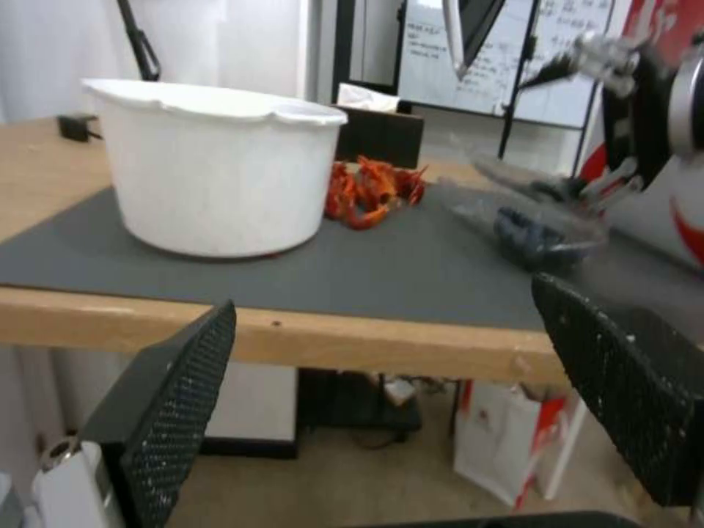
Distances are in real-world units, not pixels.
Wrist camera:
Going straight from the spot at pixel [561, 308] to the spot at pixel [320, 341] covers 15.9cm.
From the viewpoint of this photo, the spot at pixel [697, 295] is 35.4cm away.
In camera coordinates, the spot at pixel [568, 332] has a depth of 10.1cm.
